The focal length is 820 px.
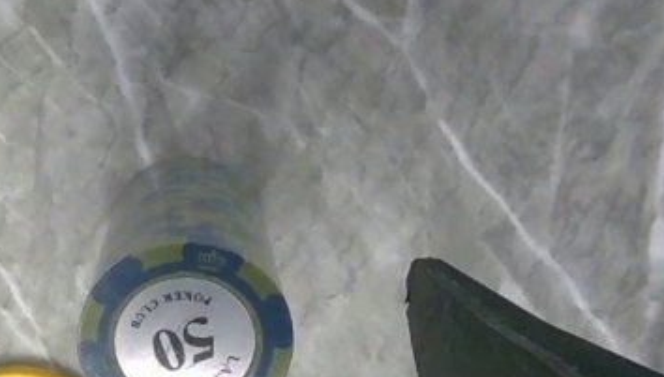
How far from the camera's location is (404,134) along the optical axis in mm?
216

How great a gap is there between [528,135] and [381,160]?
0.04m

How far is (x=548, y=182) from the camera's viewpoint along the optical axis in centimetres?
22.7

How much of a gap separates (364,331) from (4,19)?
0.413 feet

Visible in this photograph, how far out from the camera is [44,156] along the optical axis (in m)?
0.20

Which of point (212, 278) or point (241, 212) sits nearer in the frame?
point (212, 278)

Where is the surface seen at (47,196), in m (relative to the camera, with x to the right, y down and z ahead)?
(-0.073, 0.002, 0.201)

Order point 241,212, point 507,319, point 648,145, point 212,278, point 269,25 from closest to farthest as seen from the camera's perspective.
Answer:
point 507,319 → point 212,278 → point 241,212 → point 269,25 → point 648,145

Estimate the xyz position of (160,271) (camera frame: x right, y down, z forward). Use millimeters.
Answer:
(-31, 15, 143)

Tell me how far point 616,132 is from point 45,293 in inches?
6.16

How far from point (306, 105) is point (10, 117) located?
7.5 centimetres

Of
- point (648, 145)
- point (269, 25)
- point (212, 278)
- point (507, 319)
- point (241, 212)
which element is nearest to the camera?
point (507, 319)

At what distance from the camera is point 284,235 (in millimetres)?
217

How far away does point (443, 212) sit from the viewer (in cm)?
22.4

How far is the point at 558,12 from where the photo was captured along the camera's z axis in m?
0.21

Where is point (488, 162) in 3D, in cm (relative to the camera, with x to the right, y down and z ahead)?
(4.0, -0.7, 22.2)

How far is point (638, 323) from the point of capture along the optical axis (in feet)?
0.80

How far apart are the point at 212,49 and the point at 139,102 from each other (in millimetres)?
23

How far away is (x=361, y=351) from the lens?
0.757ft

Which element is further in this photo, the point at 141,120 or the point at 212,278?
the point at 141,120

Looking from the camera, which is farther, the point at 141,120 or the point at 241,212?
the point at 141,120

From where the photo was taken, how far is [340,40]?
20.6cm
